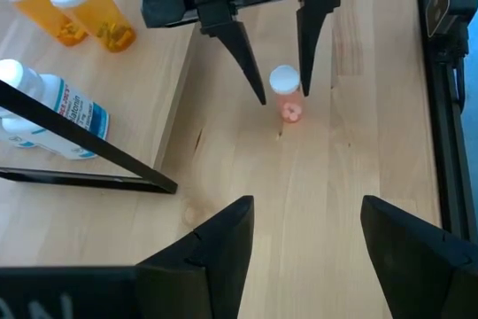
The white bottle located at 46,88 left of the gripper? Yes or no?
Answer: yes
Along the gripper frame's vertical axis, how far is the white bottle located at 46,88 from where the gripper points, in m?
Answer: up by 0.035
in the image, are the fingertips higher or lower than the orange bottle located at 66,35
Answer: lower
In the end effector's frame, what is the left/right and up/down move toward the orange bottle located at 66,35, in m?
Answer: left by 0.245, up by 0.080
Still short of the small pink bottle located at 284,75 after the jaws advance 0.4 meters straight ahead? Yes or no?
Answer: no
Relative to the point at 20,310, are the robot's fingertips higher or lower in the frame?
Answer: higher
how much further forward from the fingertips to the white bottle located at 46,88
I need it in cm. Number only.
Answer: 11.9
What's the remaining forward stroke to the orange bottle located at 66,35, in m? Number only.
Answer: 0.242
